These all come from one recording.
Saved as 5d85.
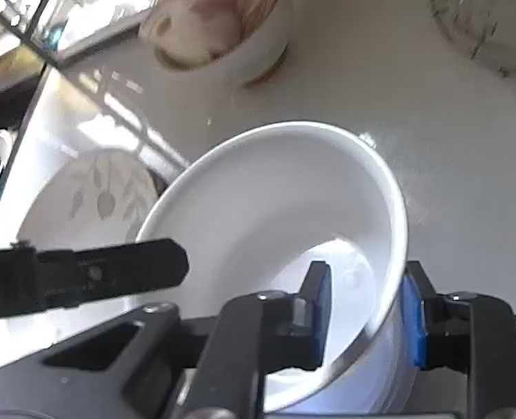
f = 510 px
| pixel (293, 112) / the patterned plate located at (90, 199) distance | 18 centimeters |
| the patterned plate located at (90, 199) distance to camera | 41 centimeters |
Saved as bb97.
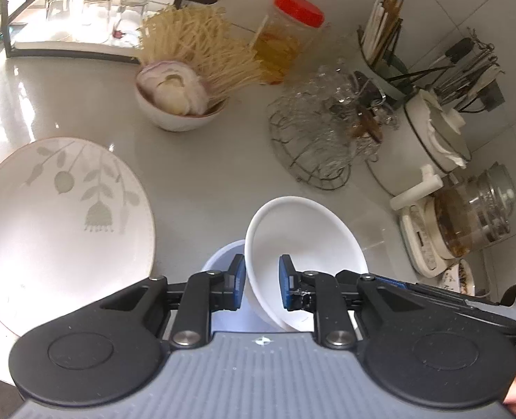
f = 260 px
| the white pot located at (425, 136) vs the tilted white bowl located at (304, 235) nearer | the tilted white bowl |
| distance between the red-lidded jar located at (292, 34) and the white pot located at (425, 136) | 29 centimeters |
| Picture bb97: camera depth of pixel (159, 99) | 24 centimeters |
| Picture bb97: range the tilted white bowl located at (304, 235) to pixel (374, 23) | 39 centimeters |
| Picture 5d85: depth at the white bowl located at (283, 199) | 19 centimeters |
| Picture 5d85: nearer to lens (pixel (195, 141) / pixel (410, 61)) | pixel (410, 61) |
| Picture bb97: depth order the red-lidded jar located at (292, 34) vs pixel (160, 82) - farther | the red-lidded jar located at (292, 34) |
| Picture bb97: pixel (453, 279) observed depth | 44 centimeters |
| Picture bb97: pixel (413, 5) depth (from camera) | 34 centimeters |
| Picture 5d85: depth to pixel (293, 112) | 37 centimeters |
